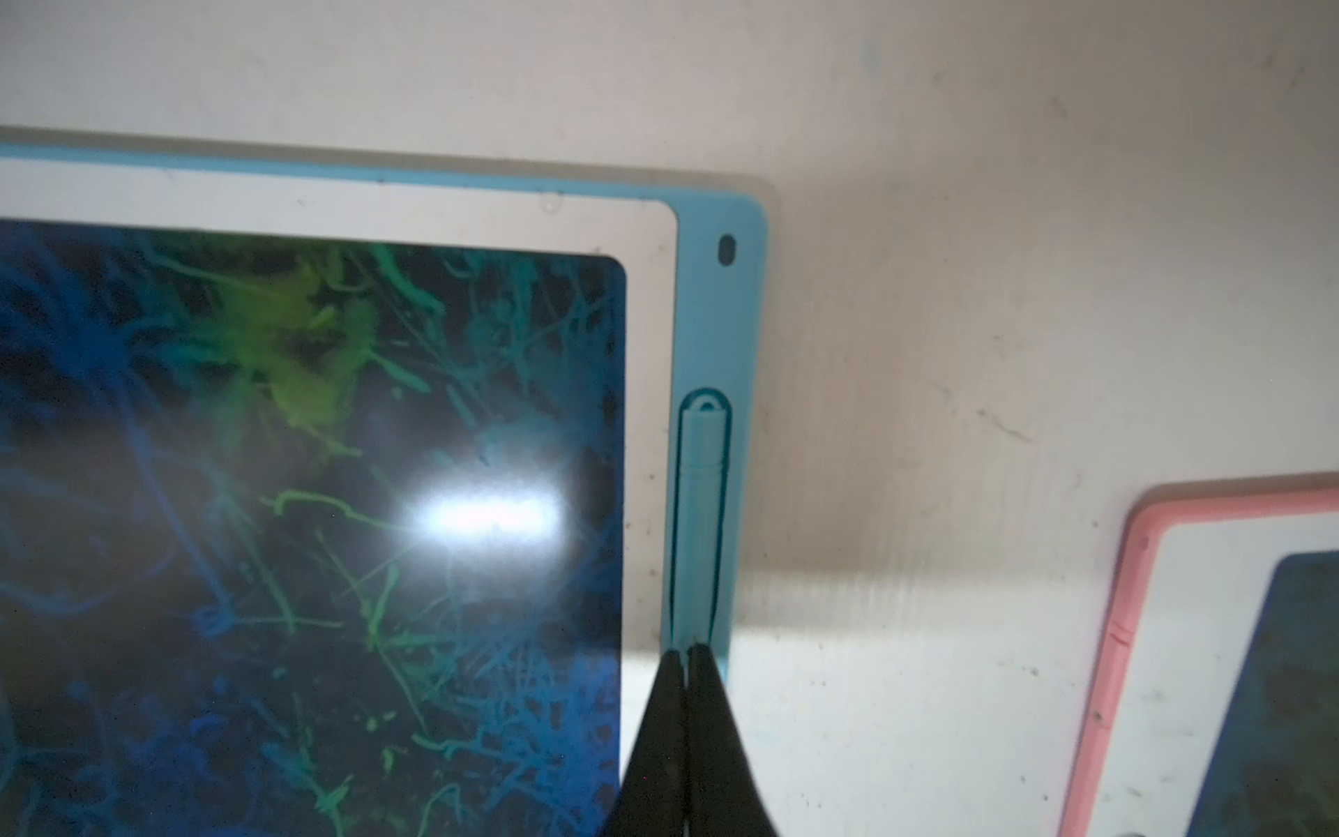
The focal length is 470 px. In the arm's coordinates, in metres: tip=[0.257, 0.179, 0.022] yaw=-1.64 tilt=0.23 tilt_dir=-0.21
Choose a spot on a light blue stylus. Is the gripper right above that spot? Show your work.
Light blue stylus: at (700, 508)
Spot straight below the gripper: (673, 641)
Gap right in the picture ~ 0.006 m
Gap up in the picture ~ 0.030 m
Picture right, in the arm's axes = (cos(yaw), sin(yaw)) = (cos(-1.64), sin(-1.64)) = (-0.069, -0.998)
Picture up, in the arm's axes = (-sin(yaw), cos(yaw)) = (0.998, -0.069)
Move = gap right * picture right + gap up * picture up = 0.006 * (-0.069, -0.998) + 0.030 * (0.998, -0.069) = (0.030, -0.008) m
Goal = tip + move = (0.257, 0.179) + (0.030, -0.008) = (0.287, 0.171) m
Distance to move = sqrt(0.030**2 + (-0.008)**2) = 0.031 m
Lined up (within 0.02 m)? 0.031 >= 0.02, so no
